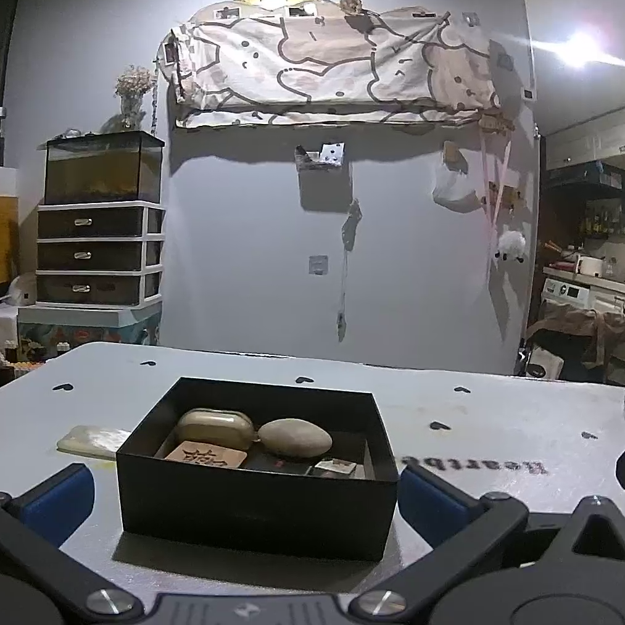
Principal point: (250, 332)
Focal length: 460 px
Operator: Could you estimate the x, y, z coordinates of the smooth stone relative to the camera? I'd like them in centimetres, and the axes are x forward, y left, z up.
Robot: 40.0, -4.6, -6.6
